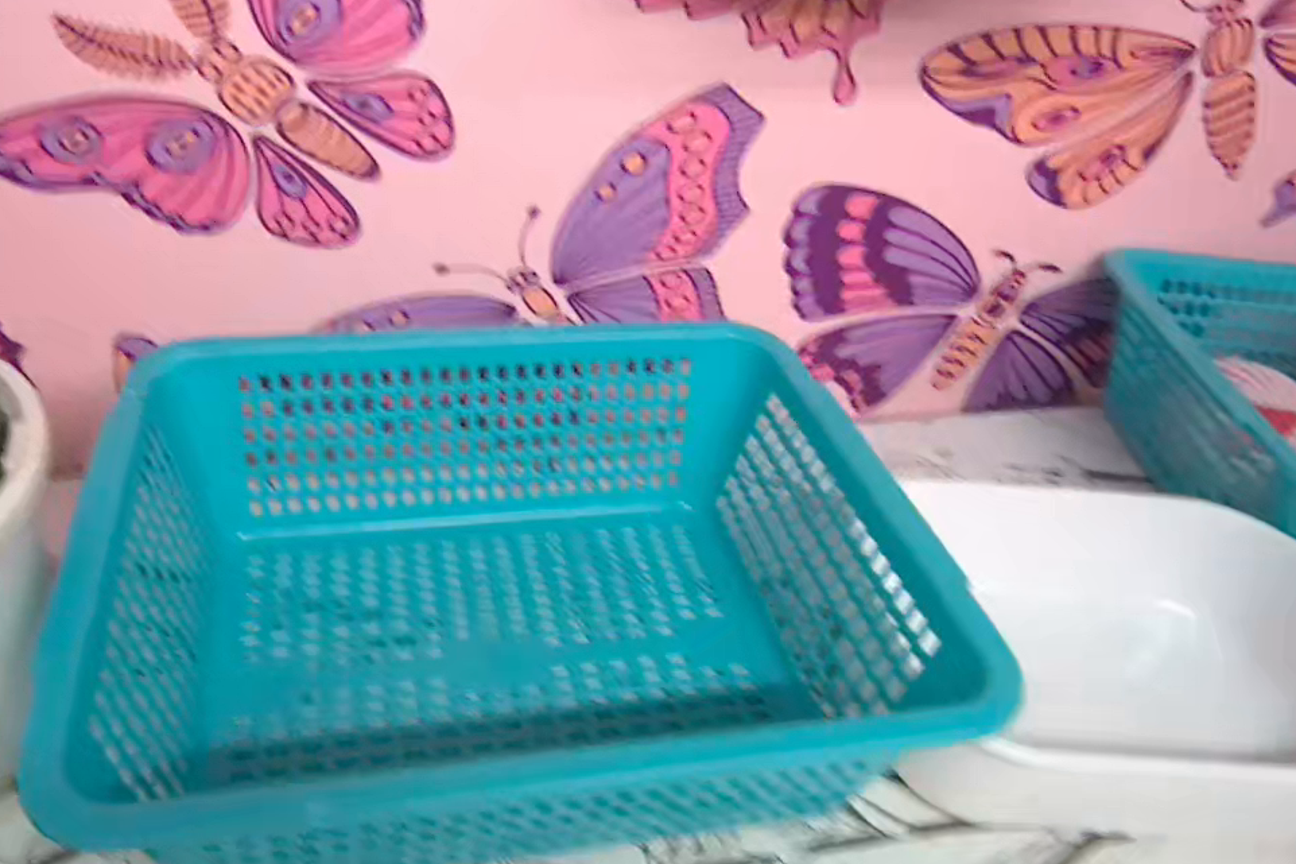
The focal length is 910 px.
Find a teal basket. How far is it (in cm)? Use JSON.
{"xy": [497, 593], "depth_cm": 48.3}
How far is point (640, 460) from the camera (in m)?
0.528
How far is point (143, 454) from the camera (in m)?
0.413
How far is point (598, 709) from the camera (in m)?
0.428
